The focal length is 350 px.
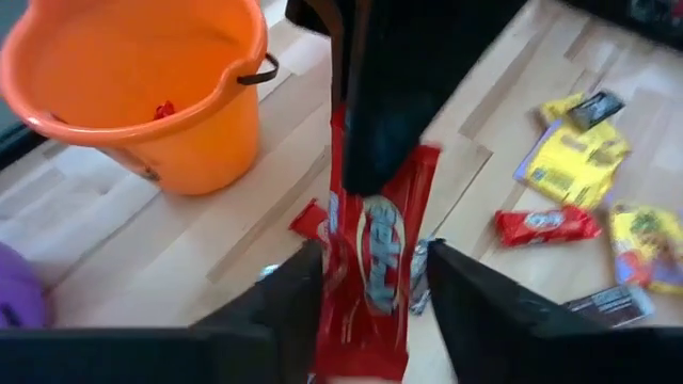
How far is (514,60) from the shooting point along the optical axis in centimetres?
41.4

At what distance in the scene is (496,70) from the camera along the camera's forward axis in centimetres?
40.5

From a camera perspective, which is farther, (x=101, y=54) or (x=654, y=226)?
(x=654, y=226)

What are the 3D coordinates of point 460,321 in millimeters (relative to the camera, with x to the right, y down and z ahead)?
(27, 30, 81)

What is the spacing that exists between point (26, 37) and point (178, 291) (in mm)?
207

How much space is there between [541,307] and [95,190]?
0.378 m

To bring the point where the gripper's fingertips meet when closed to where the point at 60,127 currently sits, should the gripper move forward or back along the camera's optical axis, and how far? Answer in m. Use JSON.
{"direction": "forward", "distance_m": 0.084}

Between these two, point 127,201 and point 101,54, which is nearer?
point 101,54

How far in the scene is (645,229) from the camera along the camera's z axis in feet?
0.995

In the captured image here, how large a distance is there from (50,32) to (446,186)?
0.337 meters

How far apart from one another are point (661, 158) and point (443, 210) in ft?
0.796

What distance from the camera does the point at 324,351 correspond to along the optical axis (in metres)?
0.108

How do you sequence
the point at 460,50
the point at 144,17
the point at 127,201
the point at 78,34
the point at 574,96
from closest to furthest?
the point at 460,50 → the point at 78,34 → the point at 144,17 → the point at 127,201 → the point at 574,96

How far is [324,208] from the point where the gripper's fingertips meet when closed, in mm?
210

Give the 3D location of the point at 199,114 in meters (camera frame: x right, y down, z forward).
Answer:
(-0.085, -0.047, 0.202)

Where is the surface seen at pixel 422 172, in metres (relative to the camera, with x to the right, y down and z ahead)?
(0.022, -0.007, 0.099)

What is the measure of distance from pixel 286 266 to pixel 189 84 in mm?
307

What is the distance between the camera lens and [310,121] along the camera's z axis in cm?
36.5

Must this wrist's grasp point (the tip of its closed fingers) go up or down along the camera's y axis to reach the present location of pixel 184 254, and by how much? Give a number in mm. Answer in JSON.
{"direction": "down", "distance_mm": 32}

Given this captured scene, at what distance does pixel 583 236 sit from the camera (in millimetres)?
302

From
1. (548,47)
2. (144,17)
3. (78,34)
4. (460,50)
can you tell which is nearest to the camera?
(460,50)

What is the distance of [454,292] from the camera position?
0.273 feet

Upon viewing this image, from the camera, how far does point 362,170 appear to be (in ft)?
0.322

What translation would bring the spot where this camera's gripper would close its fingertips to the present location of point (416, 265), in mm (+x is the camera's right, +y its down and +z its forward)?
(50, 39, 180)

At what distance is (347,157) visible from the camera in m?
0.097

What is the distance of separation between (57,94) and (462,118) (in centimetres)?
35.4
